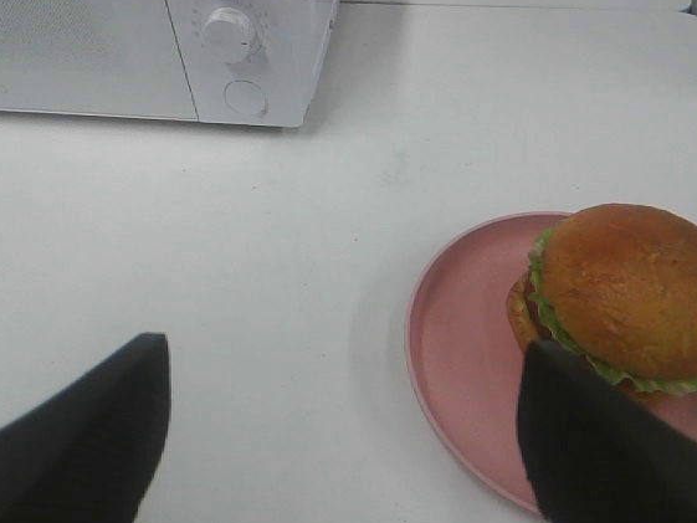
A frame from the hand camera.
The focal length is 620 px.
Q: If the camera pans steadily, which direction, left or right, makes the microwave at (x=169, y=31) drop out of view soonest?
A: Right
Q: Should a centred tool travel away from or towards the right side of the frame to grab the burger?
A: Towards
Q: Which edge of the image, left or right, is the burger closer to than the gripper is?
A: Right
